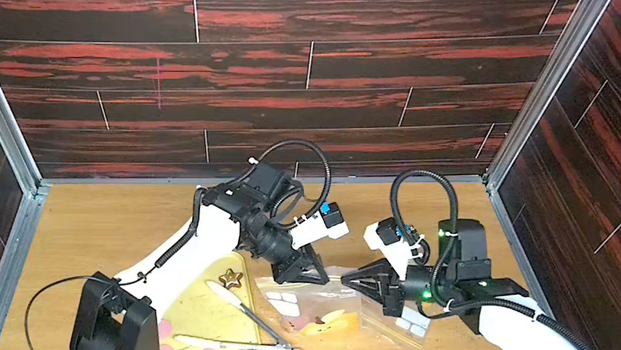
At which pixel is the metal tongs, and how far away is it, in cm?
(276, 346), 91.1 cm
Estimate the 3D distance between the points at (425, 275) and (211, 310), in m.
0.438
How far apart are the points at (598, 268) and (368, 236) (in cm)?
50.0
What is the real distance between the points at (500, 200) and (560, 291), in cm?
31.0
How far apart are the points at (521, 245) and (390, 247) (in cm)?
61.8
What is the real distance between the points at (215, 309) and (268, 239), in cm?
30.3
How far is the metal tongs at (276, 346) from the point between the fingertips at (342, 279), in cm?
19.6
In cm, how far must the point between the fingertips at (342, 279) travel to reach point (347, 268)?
3.0
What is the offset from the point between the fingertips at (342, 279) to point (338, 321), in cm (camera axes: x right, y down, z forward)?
0.4, 8.3, 6.0
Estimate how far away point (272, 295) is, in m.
0.851
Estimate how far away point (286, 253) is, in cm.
75.8
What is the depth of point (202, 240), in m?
0.607
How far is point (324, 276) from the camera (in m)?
0.805
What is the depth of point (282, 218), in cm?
73.8
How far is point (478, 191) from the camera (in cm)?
120.4
